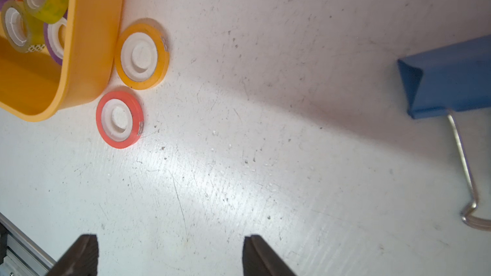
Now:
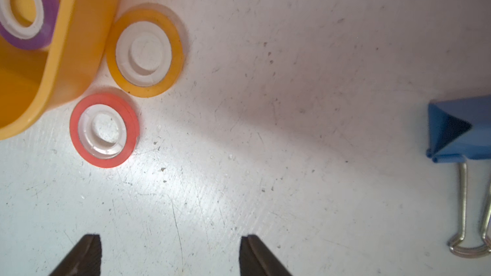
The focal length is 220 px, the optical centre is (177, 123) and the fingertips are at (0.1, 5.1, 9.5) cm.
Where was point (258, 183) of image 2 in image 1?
[240, 155]
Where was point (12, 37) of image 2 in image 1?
[58, 58]
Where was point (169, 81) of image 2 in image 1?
[160, 75]
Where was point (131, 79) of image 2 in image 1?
[133, 77]
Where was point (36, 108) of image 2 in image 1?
[60, 96]
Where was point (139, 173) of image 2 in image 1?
[146, 153]
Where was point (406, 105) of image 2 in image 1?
[372, 65]
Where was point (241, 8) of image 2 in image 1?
[206, 8]
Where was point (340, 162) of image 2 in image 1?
[314, 129]
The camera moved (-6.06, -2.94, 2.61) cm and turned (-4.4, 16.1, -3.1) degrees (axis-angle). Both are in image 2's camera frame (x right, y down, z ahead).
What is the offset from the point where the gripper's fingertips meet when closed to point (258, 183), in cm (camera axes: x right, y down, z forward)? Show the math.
Match in image 1: (240, 155)
Lens distortion: small
Without the rotation = (240, 155) rotated by (4.4, -16.1, 3.1) degrees = (175, 138)
Parallax in x = 175 - 258 = -83 px
Pixels from centre = 175 - 177 = -2 px
Depth = (focal length × move right - pixels from centre × move ahead) / parallax = (220 × (-6.06) - (-2) × 2.61) / (-83) = (-1333.2 - (-5.22)) / (-83) = -1327.98 / (-83) = 16.0 cm
Right of the camera ≈ 5.9 cm
Down from the camera ≈ 4.1 cm
Offset = (right, down, depth) - fingertips = (5.9, 4.1, 16.0) - (0.1, 5.1, 9.5) = (5.8, -1.0, 6.5) cm
Between the fingers? no
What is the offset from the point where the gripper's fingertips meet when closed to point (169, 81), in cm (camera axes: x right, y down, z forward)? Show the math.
Match in image 1: (160, 75)
Lens distortion: small
Without the rotation = (160, 75) rotated by (4.4, -16.1, 3.1) degrees = (97, 50)
Parallax in x = 97 - 169 = -72 px
Pixels from centre = 97 - 177 = -80 px
Depth = (focal length × move right - pixels from centre × move ahead) / parallax = (220 × (-6.06) - (-80) × 2.61) / (-72) = (-1333.2 - (-208.8)) / (-72) = -1124.4 / (-72) = 15.6 cm
Right of the camera ≈ -0.6 cm
Down from the camera ≈ -2.7 cm
Offset = (right, down, depth) - fingertips = (-0.6, -2.7, 15.6) - (0.1, 5.1, 9.5) = (-0.7, -7.8, 6.1) cm
Between the fingers? no
